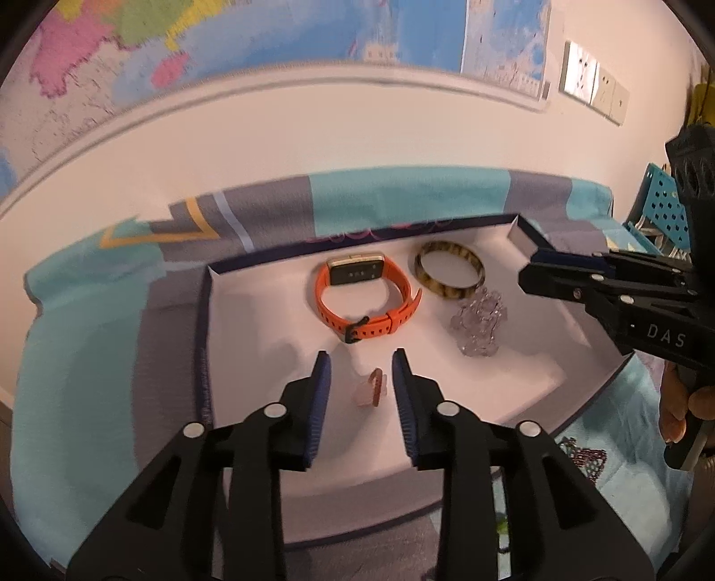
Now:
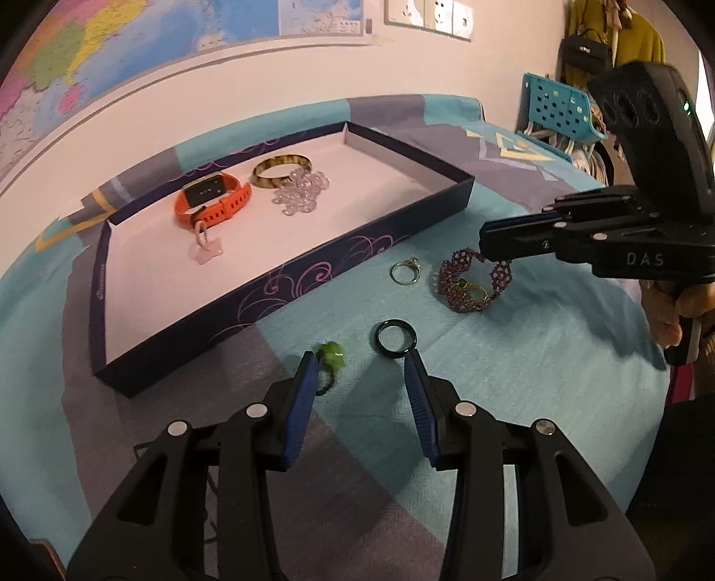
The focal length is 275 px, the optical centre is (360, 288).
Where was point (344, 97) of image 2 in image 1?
[507, 166]
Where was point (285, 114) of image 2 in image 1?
[448, 174]
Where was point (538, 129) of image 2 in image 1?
[648, 226]
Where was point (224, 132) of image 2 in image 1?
[375, 177]
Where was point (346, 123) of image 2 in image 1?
[517, 216]
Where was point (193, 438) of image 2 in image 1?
on the gripper
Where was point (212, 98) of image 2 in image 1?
[369, 127]
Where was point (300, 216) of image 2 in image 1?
[480, 359]
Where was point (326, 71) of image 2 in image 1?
[498, 132]
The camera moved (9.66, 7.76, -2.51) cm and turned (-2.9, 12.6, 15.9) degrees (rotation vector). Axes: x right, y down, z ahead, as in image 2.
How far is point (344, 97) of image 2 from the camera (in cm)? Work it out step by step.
Same point in image 1: (507, 166)
Lens distortion: too large to triangulate
Estimated depth: about 34.8 cm
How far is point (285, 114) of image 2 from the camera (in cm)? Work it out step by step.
Same point in image 1: (448, 174)
Lens distortion: too large to triangulate
Estimated depth: about 30.6 cm
